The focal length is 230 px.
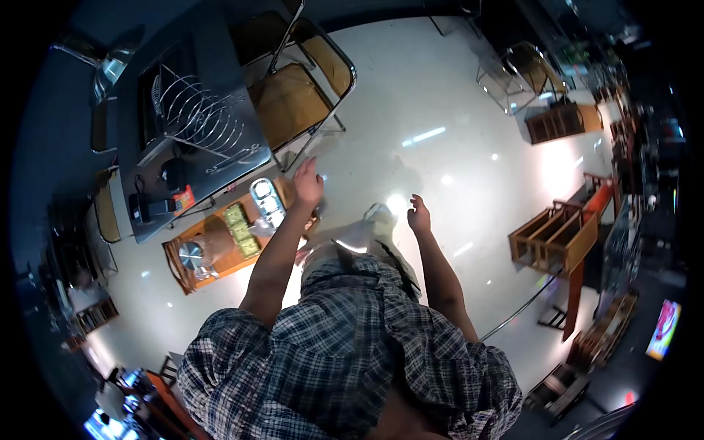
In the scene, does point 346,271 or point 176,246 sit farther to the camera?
point 176,246

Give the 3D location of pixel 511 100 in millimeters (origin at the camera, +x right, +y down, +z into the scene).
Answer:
(1541, -1074, 1545)

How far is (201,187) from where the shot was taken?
73.5 cm

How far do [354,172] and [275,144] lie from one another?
526 millimetres

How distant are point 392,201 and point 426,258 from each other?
3.000ft

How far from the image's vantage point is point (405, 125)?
58.31 inches

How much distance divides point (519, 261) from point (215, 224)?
7.216 feet

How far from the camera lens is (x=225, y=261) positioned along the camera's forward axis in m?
0.77

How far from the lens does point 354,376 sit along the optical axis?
6.63 inches

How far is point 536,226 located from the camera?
4.364 ft

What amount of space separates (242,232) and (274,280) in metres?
0.46

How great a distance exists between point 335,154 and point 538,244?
1.66 metres

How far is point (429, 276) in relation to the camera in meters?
0.50

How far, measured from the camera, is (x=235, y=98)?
663 mm

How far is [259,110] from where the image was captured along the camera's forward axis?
1286 mm

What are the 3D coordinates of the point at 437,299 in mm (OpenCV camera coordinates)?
(188, 190, 437)

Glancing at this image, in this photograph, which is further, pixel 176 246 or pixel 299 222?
pixel 176 246

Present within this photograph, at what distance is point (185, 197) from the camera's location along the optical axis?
2.202 ft

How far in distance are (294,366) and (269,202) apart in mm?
671

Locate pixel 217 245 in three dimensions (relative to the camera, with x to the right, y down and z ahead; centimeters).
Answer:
(-52.9, 13.1, 77.1)
